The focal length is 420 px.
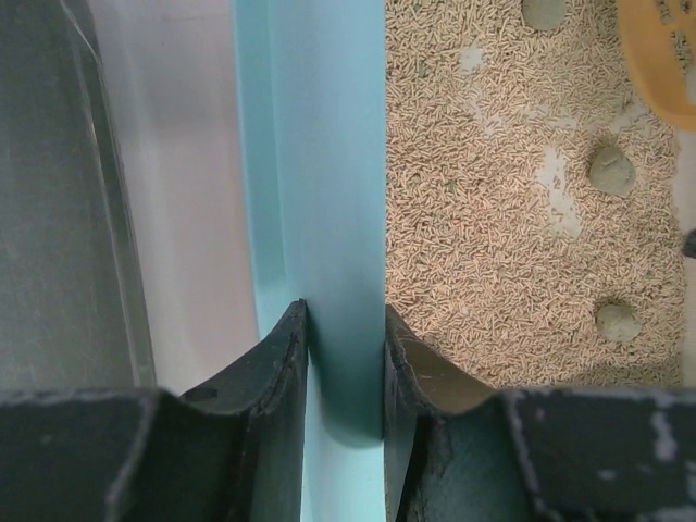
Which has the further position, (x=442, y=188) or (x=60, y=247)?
(x=442, y=188)

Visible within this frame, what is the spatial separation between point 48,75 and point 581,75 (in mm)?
317

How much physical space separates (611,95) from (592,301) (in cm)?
14.5

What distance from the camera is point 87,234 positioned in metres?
0.230

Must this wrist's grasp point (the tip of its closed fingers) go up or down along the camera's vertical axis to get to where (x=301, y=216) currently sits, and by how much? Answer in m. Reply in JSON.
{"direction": "up", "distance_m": 0.033}

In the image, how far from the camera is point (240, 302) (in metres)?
0.256

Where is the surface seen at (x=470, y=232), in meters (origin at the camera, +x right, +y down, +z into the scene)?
(0.079, -0.020, 0.280)

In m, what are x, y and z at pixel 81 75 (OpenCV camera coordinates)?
(-0.141, -0.097, 0.218)

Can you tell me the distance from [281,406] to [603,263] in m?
0.305

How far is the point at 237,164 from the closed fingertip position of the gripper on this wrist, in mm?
136

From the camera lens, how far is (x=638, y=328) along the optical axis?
1.015 ft

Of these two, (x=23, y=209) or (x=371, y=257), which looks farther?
(x=23, y=209)

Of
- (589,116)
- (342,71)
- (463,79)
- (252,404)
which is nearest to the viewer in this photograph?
(252,404)

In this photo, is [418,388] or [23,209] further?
[23,209]

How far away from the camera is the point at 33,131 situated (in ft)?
0.709

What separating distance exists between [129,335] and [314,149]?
191 millimetres

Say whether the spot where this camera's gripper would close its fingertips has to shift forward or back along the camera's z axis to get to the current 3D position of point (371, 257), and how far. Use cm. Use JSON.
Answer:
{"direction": "back", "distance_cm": 4.1}

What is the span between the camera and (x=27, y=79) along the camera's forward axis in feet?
0.696

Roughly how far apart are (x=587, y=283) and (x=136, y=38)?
1.071 feet

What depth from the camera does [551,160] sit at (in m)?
0.288

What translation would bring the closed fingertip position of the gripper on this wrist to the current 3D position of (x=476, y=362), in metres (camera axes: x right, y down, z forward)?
(0.090, 0.052, 0.146)

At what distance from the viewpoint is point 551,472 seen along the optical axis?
30 millimetres

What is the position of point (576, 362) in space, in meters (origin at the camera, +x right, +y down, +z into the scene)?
(0.168, 0.075, 0.312)

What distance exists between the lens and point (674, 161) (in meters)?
0.307

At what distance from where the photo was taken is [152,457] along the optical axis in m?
0.034

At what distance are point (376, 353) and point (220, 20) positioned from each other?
211mm

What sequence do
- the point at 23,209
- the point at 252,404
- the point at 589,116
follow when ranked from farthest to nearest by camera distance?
the point at 589,116 → the point at 23,209 → the point at 252,404
